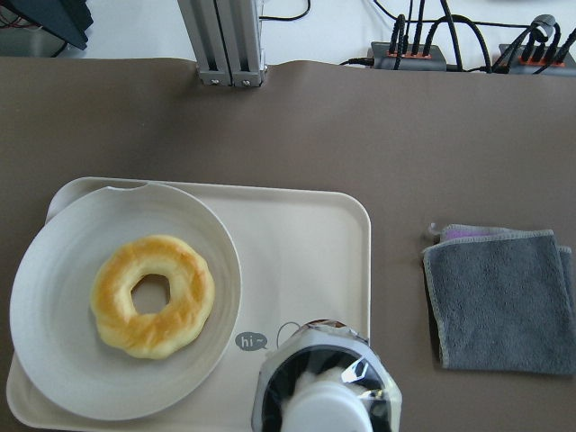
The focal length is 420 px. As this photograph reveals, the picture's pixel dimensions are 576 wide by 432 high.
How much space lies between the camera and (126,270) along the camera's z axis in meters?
0.36

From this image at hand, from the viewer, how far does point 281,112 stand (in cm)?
43.7

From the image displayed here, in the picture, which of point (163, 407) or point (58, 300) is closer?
point (163, 407)

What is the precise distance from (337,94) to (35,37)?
44.7cm

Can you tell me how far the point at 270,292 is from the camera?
38.2 cm

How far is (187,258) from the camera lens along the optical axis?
1.181 ft

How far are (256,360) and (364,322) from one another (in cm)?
10.1

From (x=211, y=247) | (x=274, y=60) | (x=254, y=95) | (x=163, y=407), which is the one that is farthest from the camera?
(x=274, y=60)

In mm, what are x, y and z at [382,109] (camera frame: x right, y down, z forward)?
(99, -111, 438)

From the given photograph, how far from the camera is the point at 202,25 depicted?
1.198 ft

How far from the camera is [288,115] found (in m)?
0.44

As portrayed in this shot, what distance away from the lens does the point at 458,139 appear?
42.8 centimetres

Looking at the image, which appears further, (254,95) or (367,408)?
(254,95)

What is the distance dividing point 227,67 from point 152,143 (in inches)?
4.28

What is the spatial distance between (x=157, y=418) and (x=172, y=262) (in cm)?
13.2

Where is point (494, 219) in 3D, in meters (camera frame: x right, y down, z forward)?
(0.199, 0.004, 0.403)

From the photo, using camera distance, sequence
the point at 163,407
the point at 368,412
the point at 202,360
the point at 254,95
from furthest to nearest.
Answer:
the point at 254,95 > the point at 202,360 > the point at 163,407 > the point at 368,412

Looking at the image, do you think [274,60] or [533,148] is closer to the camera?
[533,148]

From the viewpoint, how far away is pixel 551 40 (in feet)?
1.72

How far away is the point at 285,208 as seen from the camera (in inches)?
15.95

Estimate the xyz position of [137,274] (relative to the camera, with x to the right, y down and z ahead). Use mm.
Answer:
(-132, 52, 361)

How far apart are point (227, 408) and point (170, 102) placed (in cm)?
30.6

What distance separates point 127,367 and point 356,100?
13.41 inches
